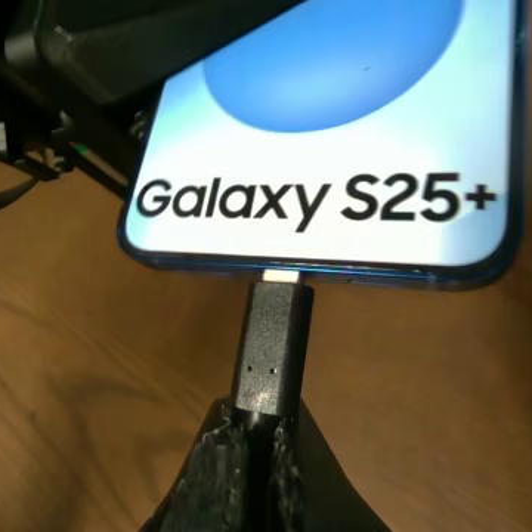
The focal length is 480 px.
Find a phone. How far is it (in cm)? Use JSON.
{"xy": [333, 164], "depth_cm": 8.7}
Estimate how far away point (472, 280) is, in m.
0.07
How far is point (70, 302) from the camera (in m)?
0.46
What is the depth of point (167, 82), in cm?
10.9
